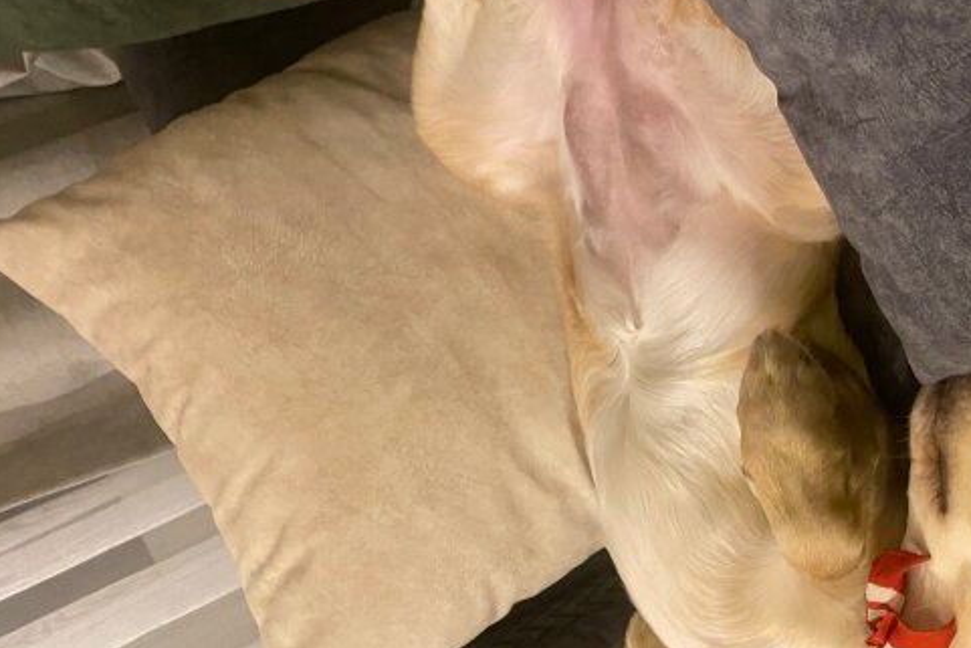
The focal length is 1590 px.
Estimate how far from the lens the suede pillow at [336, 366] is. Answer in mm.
Around 993 mm.
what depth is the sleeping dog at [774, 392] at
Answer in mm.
The camera is 929 mm from the sleeping dog at [774, 392].
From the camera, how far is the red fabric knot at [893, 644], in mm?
Maybe 954 mm.
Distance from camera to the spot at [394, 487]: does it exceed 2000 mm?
no
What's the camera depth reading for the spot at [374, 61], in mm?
Roughly 1051 mm from the viewpoint.
